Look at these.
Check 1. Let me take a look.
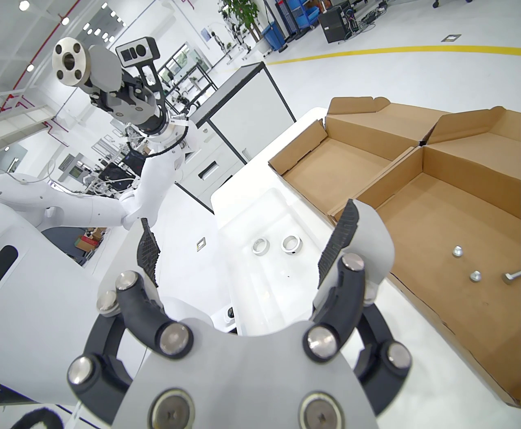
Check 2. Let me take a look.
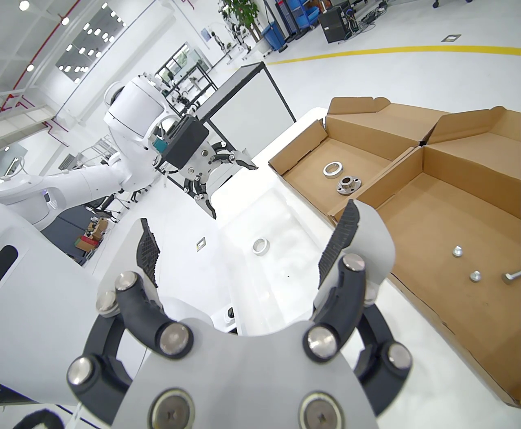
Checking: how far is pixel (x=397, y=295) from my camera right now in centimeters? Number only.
29.2
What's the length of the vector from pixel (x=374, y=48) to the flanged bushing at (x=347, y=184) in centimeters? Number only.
279.7
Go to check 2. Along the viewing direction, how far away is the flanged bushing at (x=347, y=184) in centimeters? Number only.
44.8
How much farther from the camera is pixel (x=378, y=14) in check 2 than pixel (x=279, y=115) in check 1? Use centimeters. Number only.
152.0
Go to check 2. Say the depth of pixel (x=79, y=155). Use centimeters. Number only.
502.4
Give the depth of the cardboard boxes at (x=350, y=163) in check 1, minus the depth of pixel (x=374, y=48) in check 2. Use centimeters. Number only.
-161.4
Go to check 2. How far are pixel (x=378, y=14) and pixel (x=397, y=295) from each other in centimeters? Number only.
412.7
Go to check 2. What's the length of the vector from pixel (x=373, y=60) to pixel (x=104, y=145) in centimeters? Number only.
587.2
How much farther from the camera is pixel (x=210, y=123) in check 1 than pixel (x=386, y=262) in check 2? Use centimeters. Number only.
87.5
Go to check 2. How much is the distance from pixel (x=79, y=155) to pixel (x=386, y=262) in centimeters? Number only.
682.7
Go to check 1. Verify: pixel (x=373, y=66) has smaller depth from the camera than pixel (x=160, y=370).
no
